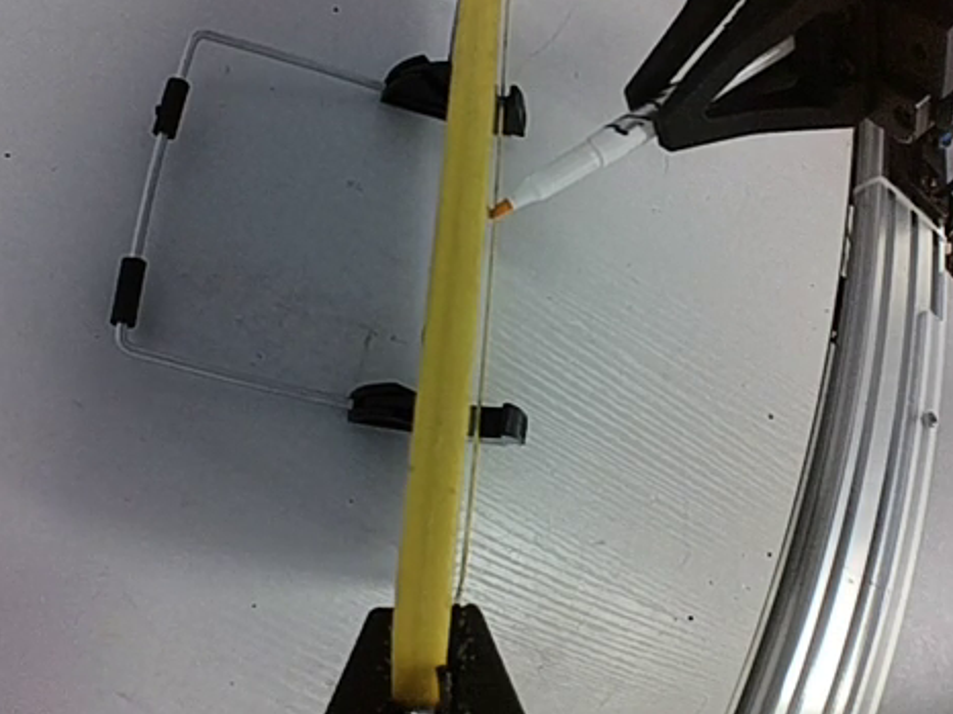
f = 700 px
Side of the gripper the marker at (632,129) is on (as seen in the image): right
In the frame, the yellow strip at (422,604) relative to the marker at (632,129) is on the left.
In this shot, the vertical image direction of the marker at (632,129) with respect to the yellow strip at (422,604) is up.
